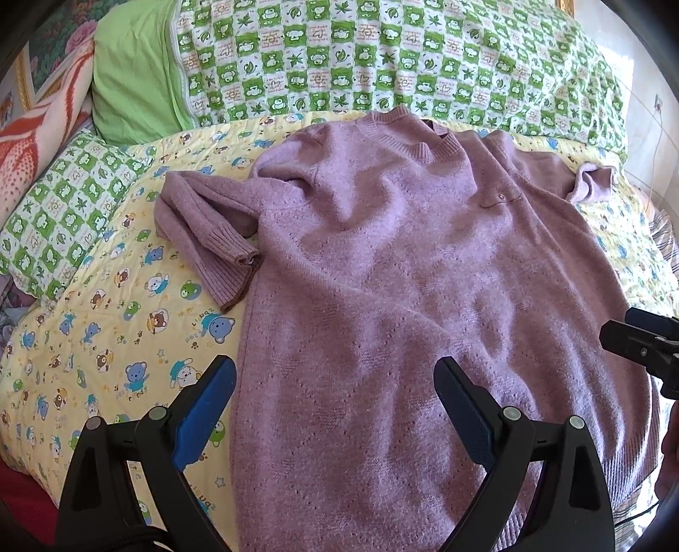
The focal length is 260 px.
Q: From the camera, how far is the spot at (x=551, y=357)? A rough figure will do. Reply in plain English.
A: About 163 millimeters from the camera.
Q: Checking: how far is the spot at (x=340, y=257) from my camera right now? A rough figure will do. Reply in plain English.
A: Approximately 236 millimeters.
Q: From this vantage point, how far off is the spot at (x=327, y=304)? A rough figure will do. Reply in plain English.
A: I'd estimate 204 millimeters.
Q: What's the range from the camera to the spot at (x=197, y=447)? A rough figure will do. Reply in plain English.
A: The camera is 65 millimeters from the spot at (x=197, y=447).
